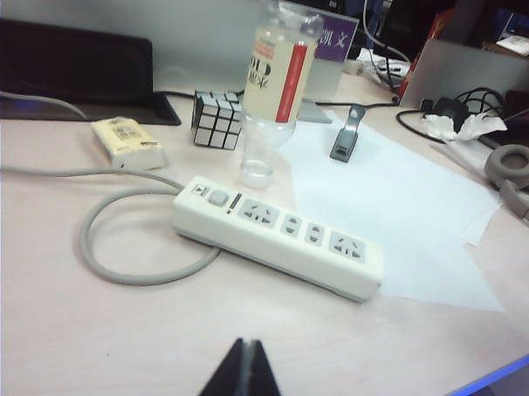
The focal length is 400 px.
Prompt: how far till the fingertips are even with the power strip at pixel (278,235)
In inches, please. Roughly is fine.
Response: 9 inches

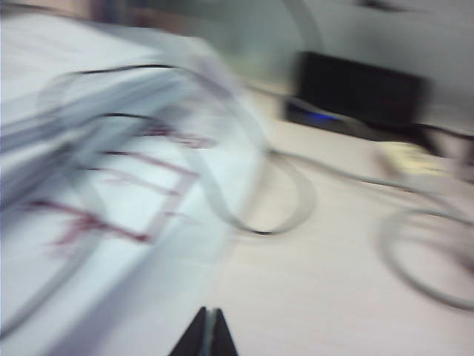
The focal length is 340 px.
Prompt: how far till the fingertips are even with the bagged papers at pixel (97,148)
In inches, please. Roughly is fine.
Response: 8 inches

